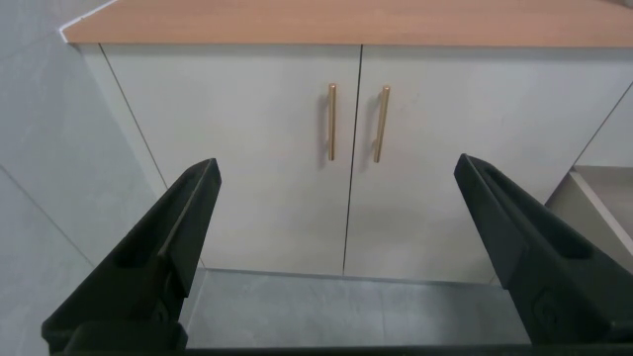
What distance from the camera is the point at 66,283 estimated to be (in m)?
0.491

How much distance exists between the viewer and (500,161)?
1.889ft

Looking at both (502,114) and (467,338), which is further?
(467,338)

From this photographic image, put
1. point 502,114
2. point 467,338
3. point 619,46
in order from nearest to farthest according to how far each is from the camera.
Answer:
1. point 619,46
2. point 502,114
3. point 467,338

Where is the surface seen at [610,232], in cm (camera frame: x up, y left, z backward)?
(-8.7, -48.4, -51.1)

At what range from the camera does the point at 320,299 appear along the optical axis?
96.1 cm

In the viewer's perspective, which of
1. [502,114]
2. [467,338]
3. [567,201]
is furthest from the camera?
[467,338]

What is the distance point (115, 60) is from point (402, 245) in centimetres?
68.7

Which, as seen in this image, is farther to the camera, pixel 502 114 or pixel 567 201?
pixel 567 201

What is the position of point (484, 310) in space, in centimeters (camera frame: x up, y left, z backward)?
(-38.4, -50.4, -93.0)

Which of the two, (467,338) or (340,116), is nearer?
(340,116)

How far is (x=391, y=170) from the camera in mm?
608

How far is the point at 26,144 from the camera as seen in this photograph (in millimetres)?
430

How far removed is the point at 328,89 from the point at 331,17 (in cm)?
10.5

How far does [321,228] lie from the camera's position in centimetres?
75.3

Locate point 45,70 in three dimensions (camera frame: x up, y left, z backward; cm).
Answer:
(15.3, 37.6, -45.0)

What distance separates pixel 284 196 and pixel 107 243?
33.6 cm

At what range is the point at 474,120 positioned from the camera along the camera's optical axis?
0.516m

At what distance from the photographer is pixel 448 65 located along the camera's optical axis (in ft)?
1.488

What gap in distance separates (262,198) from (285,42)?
34.4cm

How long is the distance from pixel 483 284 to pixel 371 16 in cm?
77.8

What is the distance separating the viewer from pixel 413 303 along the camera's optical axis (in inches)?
37.38

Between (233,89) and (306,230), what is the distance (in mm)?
384
